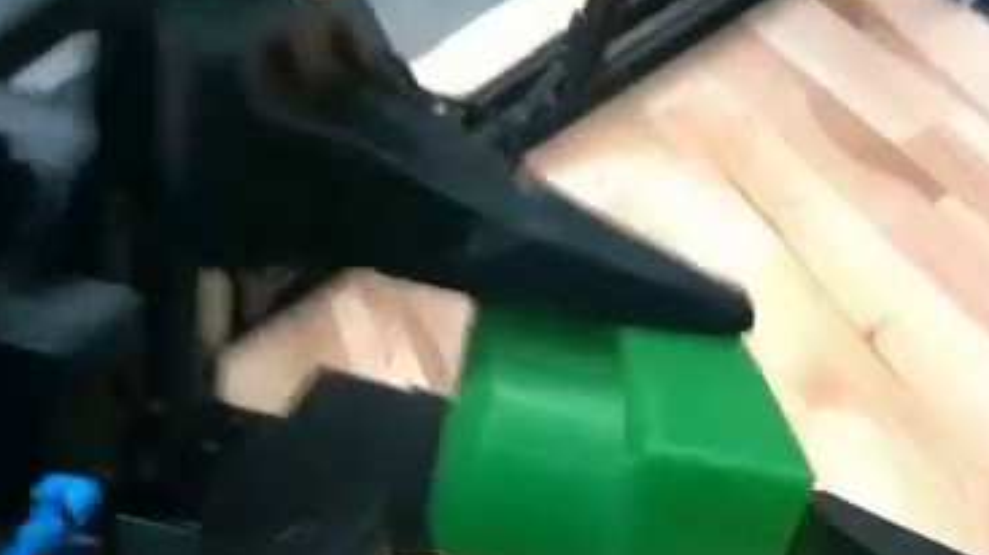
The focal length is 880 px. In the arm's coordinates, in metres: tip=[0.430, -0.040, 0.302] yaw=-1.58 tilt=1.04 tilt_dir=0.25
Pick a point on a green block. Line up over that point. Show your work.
Green block: pixel (626, 499)
Going straight down, the gripper lands at: (592, 524)
Offset right in the image ≈ 0.009 m
Offset up in the image ≈ -0.005 m, ignoring height (the point only appears above the landing spot because of the viewpoint)
Image right, in the arm's axes = (cos(yaw), sin(yaw)) = (cos(-1.58), sin(-1.58)) = (-0.009, -1.000)
Image up, in the arm's axes = (-sin(yaw), cos(yaw)) = (1.000, -0.009)
Move = offset right × image right + offset up × image up = 0.009 × (-0.009, -1.000) + (-0.005) × (1.000, -0.009) = (-0.005, -0.009) m
Goal = tip + move = (0.430, -0.040) + (-0.005, -0.009) = (0.425, -0.049) m
Distance to move = √((-0.005)² + (-0.009)²) = 0.010 m
Lined up to begin with (within 0.02 m)? 0.010 < 0.02, so yes
